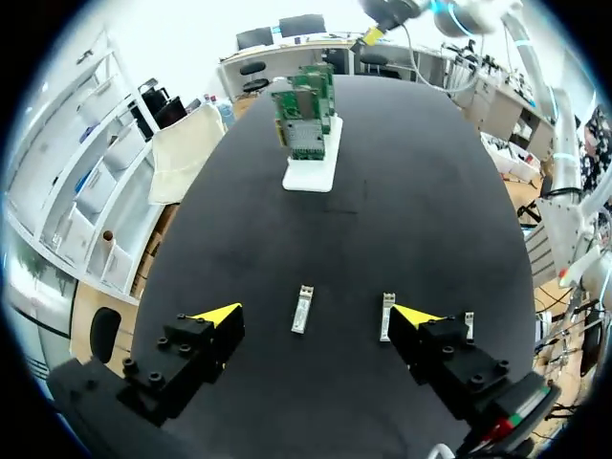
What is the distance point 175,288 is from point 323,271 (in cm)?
23.2

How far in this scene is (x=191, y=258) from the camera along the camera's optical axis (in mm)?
274

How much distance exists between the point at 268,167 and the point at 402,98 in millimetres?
477

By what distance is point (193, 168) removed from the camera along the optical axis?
1069 mm

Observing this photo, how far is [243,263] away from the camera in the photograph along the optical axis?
26.3 centimetres

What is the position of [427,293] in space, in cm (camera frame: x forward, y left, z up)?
(21.7, -14.1, -7.4)

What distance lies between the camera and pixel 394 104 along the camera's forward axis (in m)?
0.450

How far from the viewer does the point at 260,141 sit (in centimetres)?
40.6

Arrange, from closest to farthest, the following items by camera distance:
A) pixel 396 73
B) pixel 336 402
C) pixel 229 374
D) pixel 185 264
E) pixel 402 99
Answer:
pixel 336 402 < pixel 229 374 < pixel 185 264 < pixel 402 99 < pixel 396 73

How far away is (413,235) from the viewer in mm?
258

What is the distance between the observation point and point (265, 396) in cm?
17.3

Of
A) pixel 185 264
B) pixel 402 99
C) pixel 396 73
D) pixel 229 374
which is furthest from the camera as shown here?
pixel 396 73

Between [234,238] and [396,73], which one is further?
[396,73]

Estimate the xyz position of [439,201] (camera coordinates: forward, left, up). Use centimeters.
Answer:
(28.2, -20.3, 5.4)

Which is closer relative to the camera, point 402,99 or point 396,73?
point 402,99

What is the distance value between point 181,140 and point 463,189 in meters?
1.388

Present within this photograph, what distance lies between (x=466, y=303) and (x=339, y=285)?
0.580 feet

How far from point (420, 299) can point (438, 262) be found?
0.060 m

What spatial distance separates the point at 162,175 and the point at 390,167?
4.082ft

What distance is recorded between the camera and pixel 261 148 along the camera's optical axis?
390 millimetres

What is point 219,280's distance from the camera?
0.829ft

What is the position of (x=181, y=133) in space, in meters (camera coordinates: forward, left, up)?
(0.931, 0.834, 0.626)

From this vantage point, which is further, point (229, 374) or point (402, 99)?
point (402, 99)
